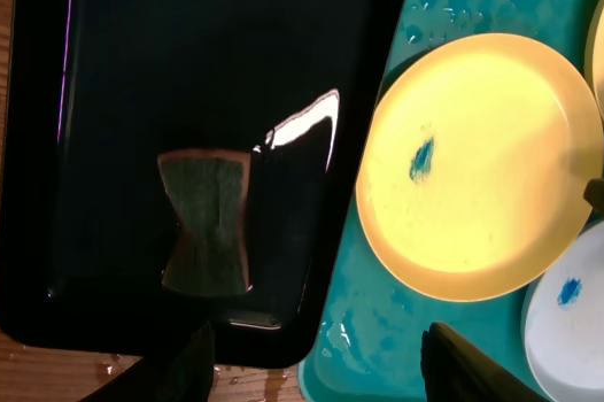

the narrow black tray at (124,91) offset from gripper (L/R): left 11.9cm
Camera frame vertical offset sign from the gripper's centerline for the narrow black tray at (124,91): up
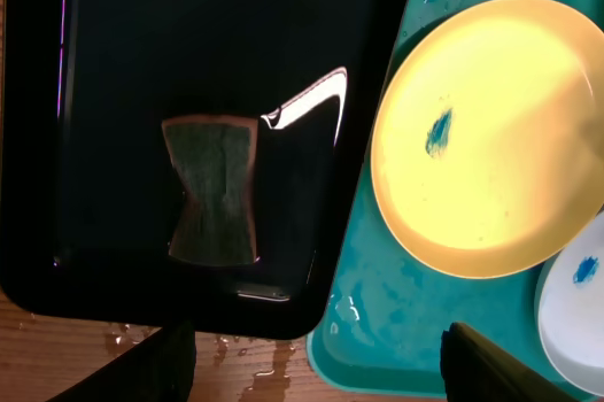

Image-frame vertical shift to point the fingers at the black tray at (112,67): up
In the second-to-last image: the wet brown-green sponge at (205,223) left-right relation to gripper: left
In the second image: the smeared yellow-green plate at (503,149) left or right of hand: right
